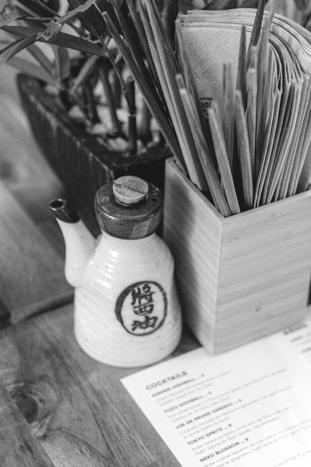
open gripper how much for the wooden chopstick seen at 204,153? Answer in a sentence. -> The wooden chopstick seen at 204,153 measures 0.5 cm across.
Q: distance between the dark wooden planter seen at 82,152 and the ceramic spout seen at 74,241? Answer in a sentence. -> From the dark wooden planter seen at 82,152 to the ceramic spout seen at 74,241 it is 8.3 cm.
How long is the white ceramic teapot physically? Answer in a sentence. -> In the real world, the longest dimension of the white ceramic teapot is about 12.5 cm.
